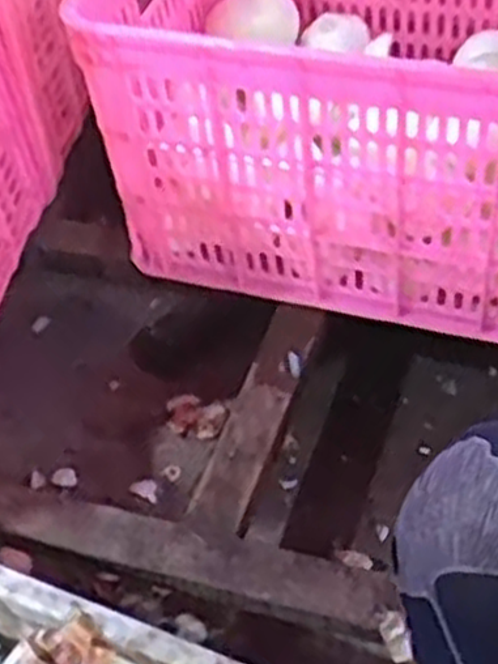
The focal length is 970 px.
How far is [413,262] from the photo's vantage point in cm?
91.2

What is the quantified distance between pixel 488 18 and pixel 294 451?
0.524m

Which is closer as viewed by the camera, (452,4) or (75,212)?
(452,4)

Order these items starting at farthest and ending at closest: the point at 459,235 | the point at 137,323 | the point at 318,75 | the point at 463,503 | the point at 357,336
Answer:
the point at 137,323, the point at 357,336, the point at 459,235, the point at 318,75, the point at 463,503

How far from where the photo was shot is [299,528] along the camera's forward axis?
103.3cm

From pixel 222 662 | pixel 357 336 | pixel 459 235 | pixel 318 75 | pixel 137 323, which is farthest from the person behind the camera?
pixel 137 323

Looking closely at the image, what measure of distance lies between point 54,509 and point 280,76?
415mm

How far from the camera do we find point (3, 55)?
94.5 cm

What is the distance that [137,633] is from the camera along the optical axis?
1.935ft

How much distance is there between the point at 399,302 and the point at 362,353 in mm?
91

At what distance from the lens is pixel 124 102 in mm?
863

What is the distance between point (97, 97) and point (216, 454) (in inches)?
13.08

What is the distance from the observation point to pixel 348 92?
77.7 cm

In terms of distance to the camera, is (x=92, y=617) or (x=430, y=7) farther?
(x=430, y=7)

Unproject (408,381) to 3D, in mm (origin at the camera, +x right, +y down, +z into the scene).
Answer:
(175, 54, 1060)

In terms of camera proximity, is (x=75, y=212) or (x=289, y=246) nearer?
(x=289, y=246)

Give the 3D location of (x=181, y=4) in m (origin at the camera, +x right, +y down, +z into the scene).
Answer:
(-0.067, -0.326, 1.002)

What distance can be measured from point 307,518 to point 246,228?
319 mm

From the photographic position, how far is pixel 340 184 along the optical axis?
86.5 centimetres

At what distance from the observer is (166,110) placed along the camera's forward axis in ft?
2.811

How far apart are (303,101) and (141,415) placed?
41.2cm

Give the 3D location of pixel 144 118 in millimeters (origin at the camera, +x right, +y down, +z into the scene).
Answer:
(-91, -185, 869)

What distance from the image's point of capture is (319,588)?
0.773 meters
